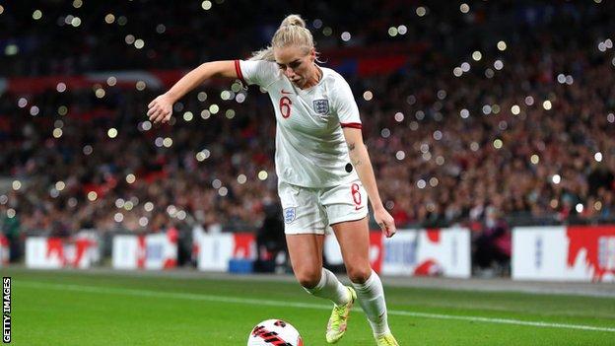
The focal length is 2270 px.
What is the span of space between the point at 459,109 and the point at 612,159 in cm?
1895

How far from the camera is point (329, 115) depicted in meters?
15.6

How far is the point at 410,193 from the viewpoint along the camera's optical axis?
161 ft

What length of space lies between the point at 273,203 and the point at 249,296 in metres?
17.6

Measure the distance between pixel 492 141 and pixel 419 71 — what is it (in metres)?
18.9

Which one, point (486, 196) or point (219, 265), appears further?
point (219, 265)

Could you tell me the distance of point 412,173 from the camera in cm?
5272

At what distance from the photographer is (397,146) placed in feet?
195

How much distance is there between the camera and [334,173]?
16.2 m

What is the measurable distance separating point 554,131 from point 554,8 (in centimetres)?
1802

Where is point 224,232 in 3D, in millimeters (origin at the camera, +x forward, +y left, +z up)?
(55156, 2024, -1437)

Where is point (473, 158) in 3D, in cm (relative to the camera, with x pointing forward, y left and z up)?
(5031, -368, 33)

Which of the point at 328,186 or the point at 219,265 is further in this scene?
the point at 219,265

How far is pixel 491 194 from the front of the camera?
43.9 m

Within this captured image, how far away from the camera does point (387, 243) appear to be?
4587cm

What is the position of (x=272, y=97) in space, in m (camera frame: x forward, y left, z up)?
(16.09, 0.25, 0.54)

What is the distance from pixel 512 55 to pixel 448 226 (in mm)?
17192

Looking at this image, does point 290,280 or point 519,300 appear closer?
point 519,300

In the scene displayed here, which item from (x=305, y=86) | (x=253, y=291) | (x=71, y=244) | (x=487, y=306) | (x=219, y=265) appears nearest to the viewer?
(x=305, y=86)

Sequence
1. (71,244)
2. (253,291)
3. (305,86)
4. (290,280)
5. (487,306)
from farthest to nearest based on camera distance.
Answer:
(71,244) → (290,280) → (253,291) → (487,306) → (305,86)

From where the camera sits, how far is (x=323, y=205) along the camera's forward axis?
53.5 feet

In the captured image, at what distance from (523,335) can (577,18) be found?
41229 millimetres

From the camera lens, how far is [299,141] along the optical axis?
16031 mm
